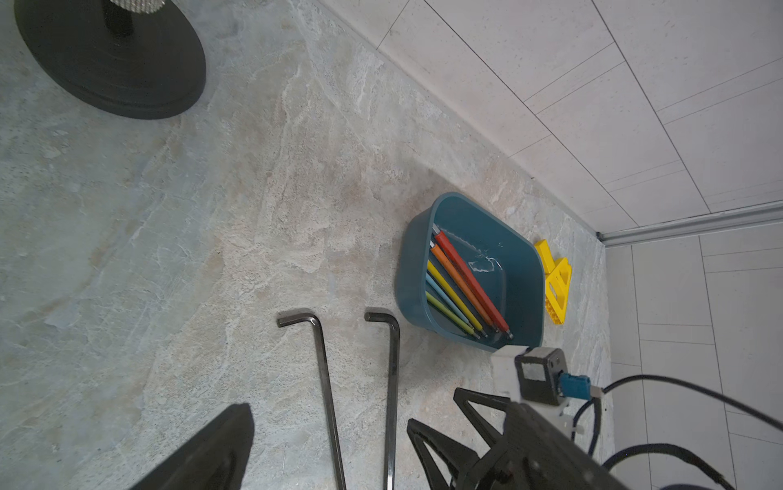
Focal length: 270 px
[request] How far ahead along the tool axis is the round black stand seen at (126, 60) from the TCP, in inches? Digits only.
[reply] 7.4
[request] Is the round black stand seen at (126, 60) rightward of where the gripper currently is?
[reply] no
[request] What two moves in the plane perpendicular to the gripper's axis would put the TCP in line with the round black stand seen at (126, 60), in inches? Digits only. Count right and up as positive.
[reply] -7.6, 4.7
